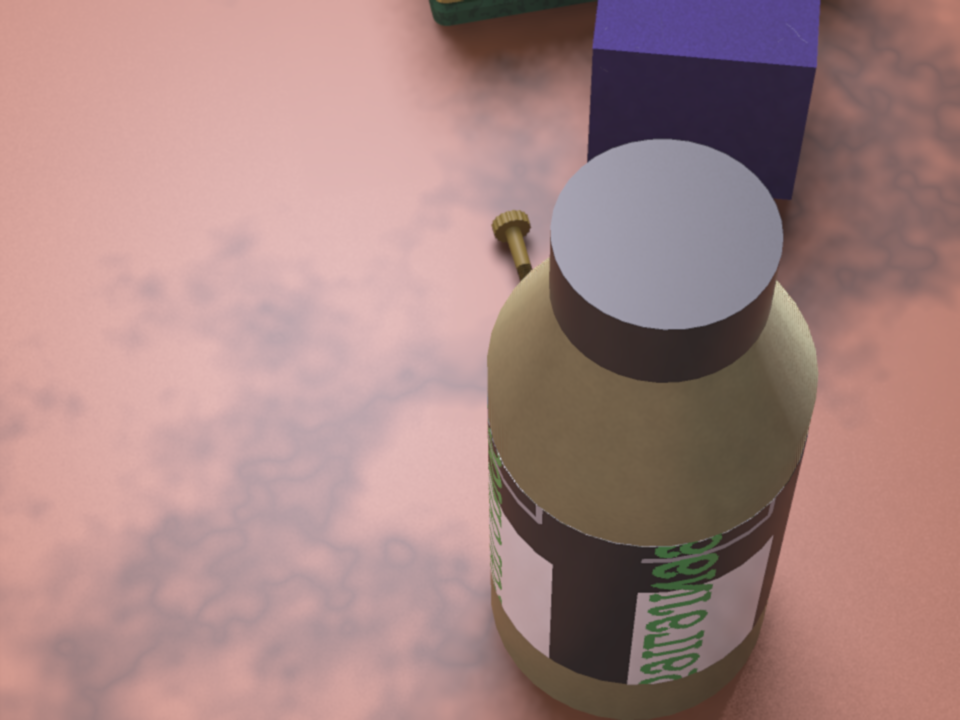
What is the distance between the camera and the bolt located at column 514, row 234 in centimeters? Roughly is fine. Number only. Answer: 40
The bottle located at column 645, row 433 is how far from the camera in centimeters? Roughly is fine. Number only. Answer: 29
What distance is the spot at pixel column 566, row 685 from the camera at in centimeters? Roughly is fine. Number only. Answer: 35
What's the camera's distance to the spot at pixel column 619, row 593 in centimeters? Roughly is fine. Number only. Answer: 32
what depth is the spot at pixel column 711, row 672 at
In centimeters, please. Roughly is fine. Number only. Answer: 35
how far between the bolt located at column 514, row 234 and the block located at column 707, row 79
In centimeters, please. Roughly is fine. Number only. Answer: 5
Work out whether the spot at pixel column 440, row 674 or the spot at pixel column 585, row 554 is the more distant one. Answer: spot at pixel column 440, row 674
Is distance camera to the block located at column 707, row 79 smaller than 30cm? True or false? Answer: False.
